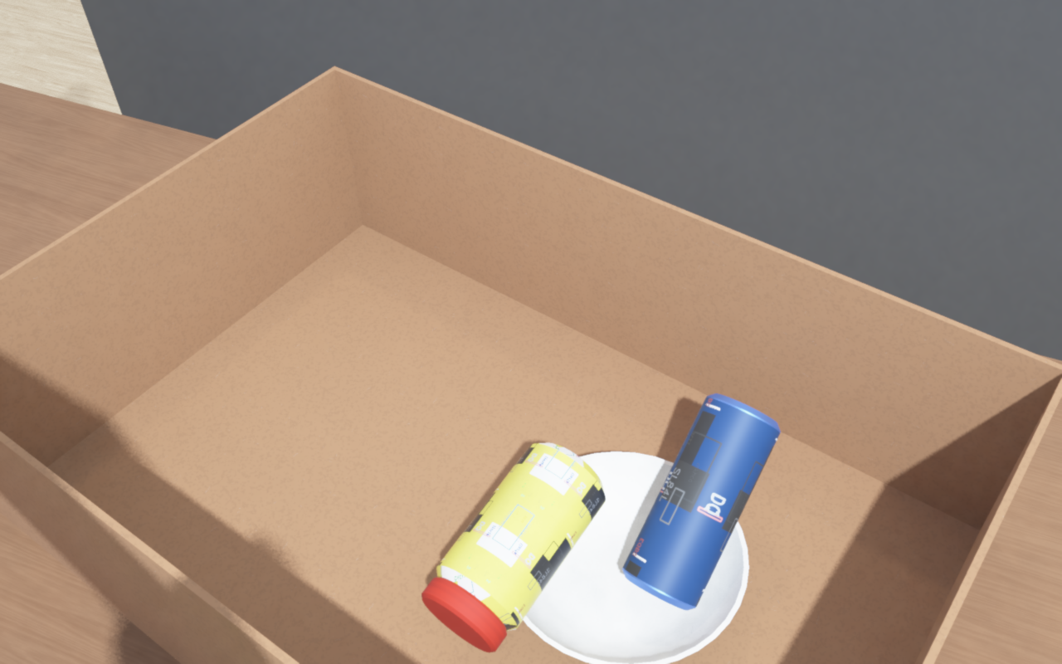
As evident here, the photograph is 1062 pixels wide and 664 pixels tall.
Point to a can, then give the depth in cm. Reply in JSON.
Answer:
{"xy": [701, 501], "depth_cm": 63.1}

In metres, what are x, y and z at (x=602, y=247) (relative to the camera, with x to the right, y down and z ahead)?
(0.055, -0.065, 0.770)

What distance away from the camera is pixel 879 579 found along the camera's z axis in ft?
2.238

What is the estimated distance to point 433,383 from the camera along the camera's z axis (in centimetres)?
81.5

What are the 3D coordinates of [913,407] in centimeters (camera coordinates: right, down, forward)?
(25.8, 5.1, 67.7)

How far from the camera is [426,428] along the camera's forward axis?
0.783 m

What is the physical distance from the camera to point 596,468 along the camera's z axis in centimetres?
71.5

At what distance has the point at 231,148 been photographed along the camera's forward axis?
30.85 inches

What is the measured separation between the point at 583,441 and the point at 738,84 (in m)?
0.490

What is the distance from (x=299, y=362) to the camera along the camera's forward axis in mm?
835

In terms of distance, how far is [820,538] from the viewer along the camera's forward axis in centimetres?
70.6

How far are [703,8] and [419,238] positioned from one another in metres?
0.387

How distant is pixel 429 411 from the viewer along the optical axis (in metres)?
0.795

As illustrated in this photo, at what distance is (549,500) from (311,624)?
0.629 ft

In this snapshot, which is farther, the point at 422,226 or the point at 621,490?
the point at 422,226

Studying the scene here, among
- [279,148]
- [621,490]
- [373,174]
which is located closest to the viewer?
[621,490]

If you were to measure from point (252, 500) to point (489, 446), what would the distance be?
0.179m
